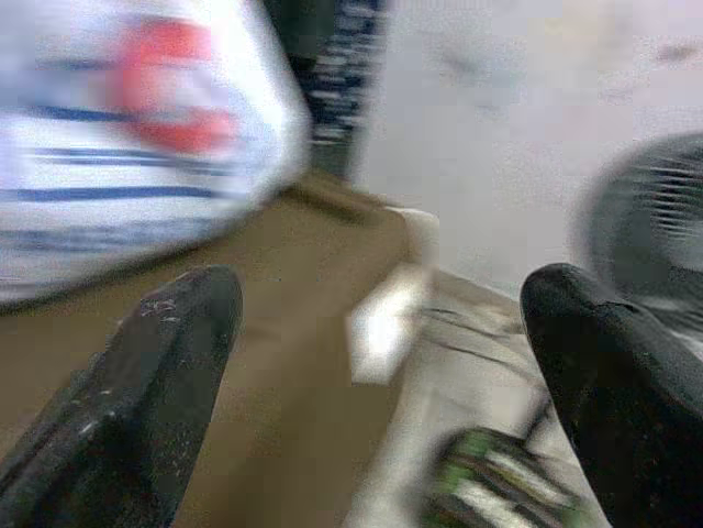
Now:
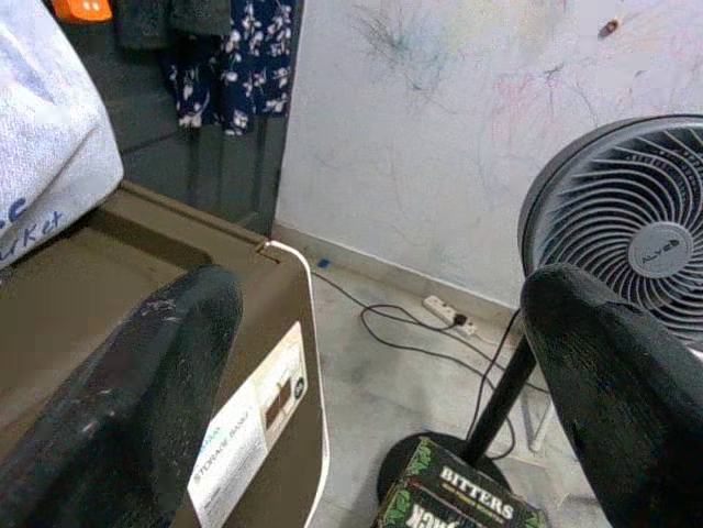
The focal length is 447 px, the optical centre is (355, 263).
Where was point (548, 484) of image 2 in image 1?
hidden
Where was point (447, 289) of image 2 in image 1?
[504, 299]
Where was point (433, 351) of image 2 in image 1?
[484, 355]
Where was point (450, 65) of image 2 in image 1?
[515, 86]
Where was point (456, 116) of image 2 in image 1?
[519, 133]
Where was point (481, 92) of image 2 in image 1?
[544, 111]
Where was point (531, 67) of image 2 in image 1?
[594, 88]
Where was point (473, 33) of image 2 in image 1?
[538, 56]
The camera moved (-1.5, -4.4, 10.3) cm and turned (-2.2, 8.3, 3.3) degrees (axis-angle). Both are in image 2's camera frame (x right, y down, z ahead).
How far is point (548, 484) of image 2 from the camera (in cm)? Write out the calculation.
Same point in image 1: hidden, so can't triangulate
Estimated depth ≈ 94.6 cm
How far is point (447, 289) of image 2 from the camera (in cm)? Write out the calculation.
Same point in image 1: (504, 299)
Lens distortion: small
Without the rotation = (504, 299) rotated by (2.2, -8.3, -3.3) degrees = (436, 274)
Disparity in y = 274 - 289 = -15 px
Pixels from centre = 274 - 263 = 11 px
Depth = (focal length × move down - pixels from centre × move ahead) / disparity = (447 × (-4.4) - 11 × 10.3) / (-15) = (-1966.8 - 113.3) / (-15) = -2080.1 / (-15) = 138.7 cm
